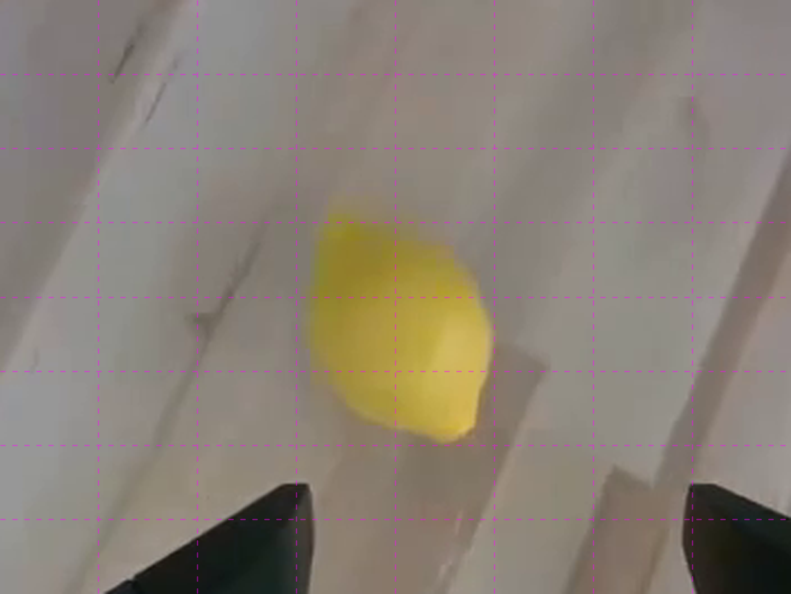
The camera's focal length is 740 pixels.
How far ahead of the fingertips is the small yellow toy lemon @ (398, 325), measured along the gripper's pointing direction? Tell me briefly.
Approx. 7.1 centimeters.

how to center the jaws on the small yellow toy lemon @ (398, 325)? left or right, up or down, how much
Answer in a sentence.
Jog 2.2 centimeters left and 1.0 centimeters up.

